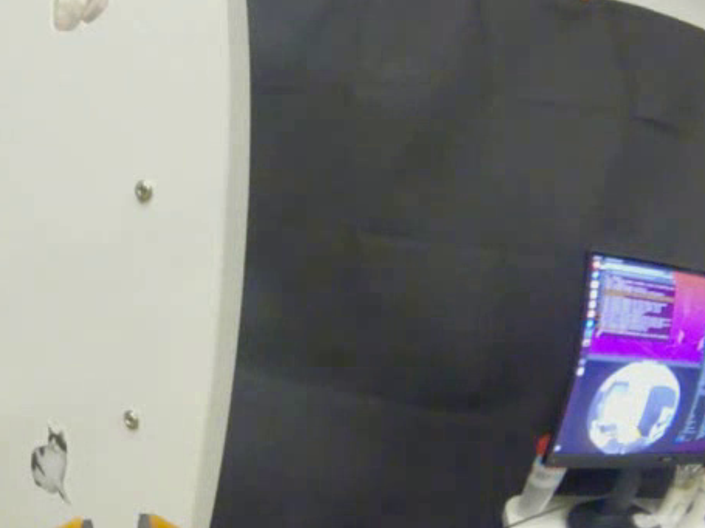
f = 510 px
Comparing the spot at <37, 330> and the spot at <279, 339>, the smaller distance from the camera belongs to the spot at <37, 330>.
The vector from the spot at <279, 339> to the spot at <254, 502> has a length of 45.4 cm.
Judging by eye, the spot at <518, 322> is 98.5 cm from the camera.
From the camera's viewpoint, the closer of the spot at <293, 310> and the spot at <135, 178> is the spot at <135, 178>.
Relative to the camera, the spot at <98, 239> sits at a depth of 18.6 cm.
The spot at <254, 502> lies at roughly 106.6 cm from the camera.
